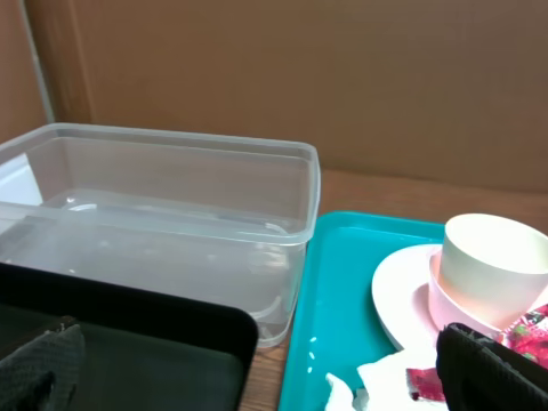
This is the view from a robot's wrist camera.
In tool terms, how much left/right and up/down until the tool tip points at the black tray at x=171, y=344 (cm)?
left 7.2 cm / down 15.7 cm
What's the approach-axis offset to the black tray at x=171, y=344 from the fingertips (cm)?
around 14.7 cm
